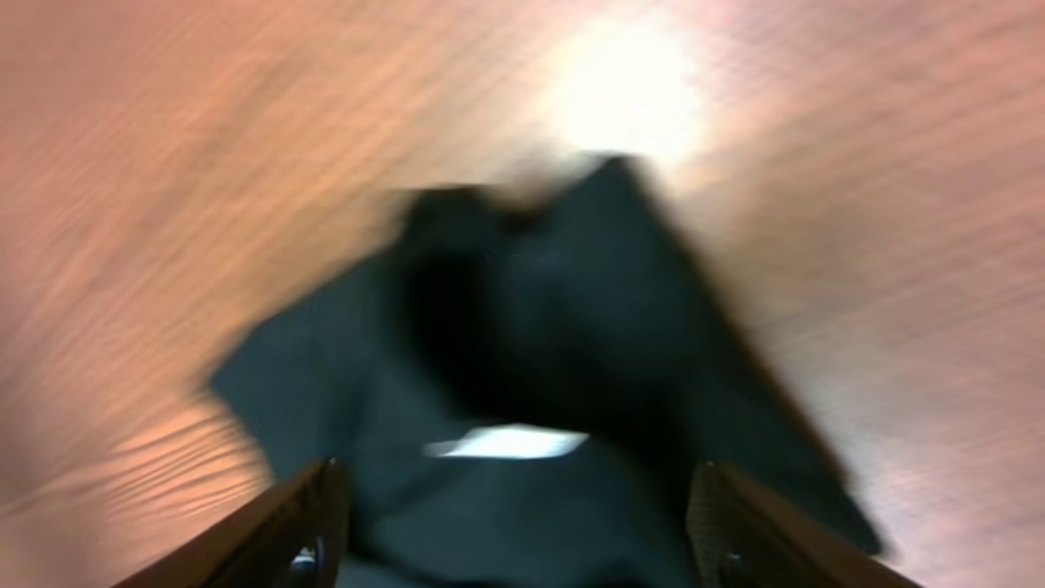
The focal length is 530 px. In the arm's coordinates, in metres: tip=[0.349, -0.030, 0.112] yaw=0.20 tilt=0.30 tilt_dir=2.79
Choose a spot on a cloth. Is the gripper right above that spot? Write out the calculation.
Cloth: pixel (534, 317)
Where the gripper would land: (592, 317)
Error right in the picture: about -0.021 m
Error up in the picture: about -0.002 m
Picture right, in the arm's axes = (cos(yaw), sin(yaw)) = (cos(0.20), sin(0.20)) = (0.980, 0.199)
Picture up, in the arm's axes = (-sin(yaw), cos(yaw)) = (-0.199, 0.980)
Move = error right * picture right + error up * picture up = -0.021 * (0.980, 0.199) + (-0.002) * (-0.199, 0.980) = (-0.020, -0.006) m
Goal = tip + move = (0.349, -0.030) + (-0.020, -0.006) = (0.329, -0.036) m
Length of the move = sqrt((-0.020)^2 + (-0.006)^2) = 0.021 m
Lined up (within 0.02 m)? 0.021 >= 0.02, so no
